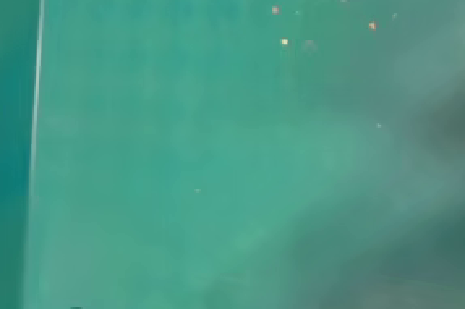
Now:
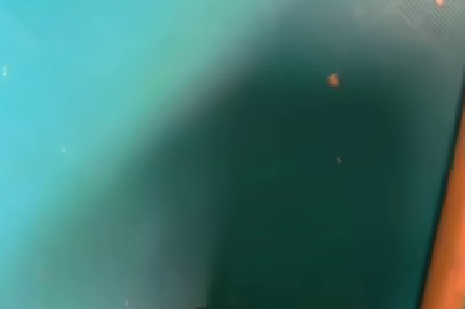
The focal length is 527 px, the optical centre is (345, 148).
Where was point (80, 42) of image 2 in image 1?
out of view
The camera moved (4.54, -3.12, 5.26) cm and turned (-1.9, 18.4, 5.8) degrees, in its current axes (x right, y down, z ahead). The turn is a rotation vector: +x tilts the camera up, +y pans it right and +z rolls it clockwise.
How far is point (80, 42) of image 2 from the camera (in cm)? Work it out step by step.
Match in image 1: out of view, so can't triangulate
Estimated depth ≈ 9.5 cm
